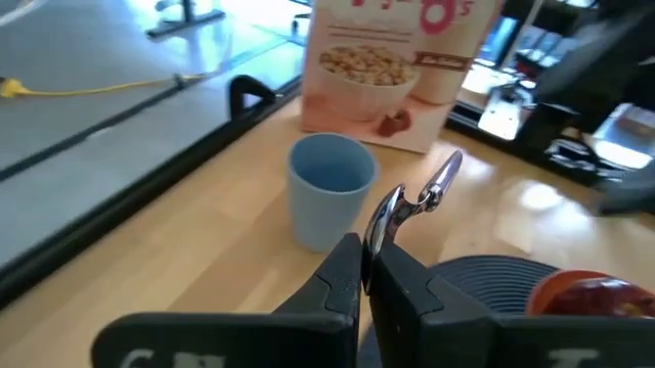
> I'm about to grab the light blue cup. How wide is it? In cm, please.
6.8 cm
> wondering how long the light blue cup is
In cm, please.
11.0 cm
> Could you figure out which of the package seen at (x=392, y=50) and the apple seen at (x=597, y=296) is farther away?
The package
